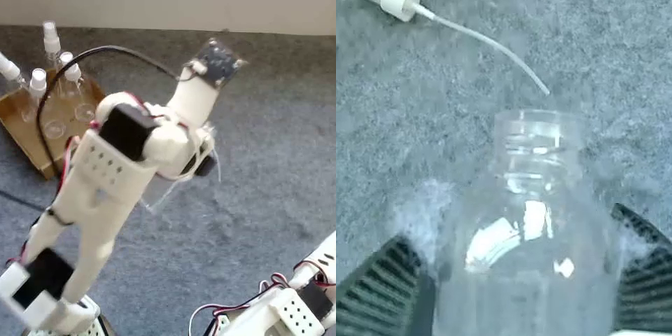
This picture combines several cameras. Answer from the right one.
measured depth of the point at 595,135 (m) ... 0.296
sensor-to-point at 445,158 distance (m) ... 0.304
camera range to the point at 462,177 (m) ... 0.303
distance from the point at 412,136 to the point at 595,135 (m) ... 0.121
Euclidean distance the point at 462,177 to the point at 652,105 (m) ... 0.131
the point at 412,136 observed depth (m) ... 0.306
